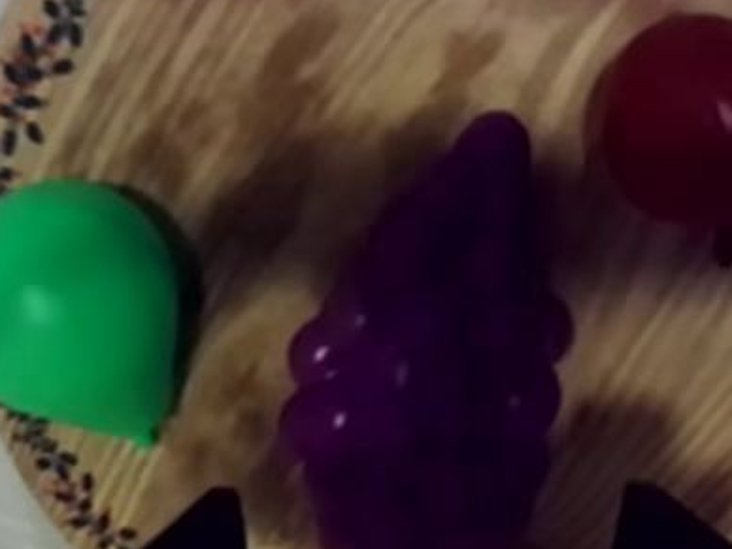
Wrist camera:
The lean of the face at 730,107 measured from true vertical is 89 deg.
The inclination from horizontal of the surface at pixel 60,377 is 36 deg.
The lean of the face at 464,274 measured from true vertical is 58 deg.
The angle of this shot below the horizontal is 71 deg.
